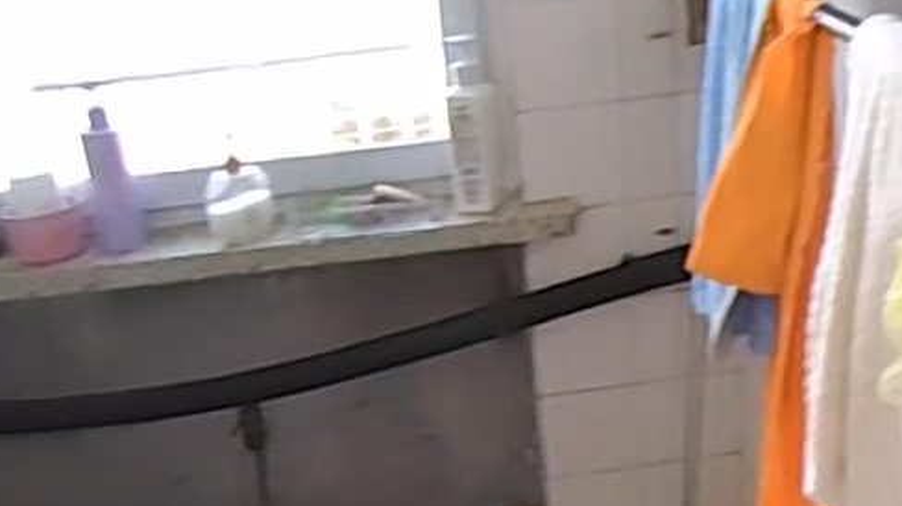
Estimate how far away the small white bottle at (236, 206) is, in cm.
179.0
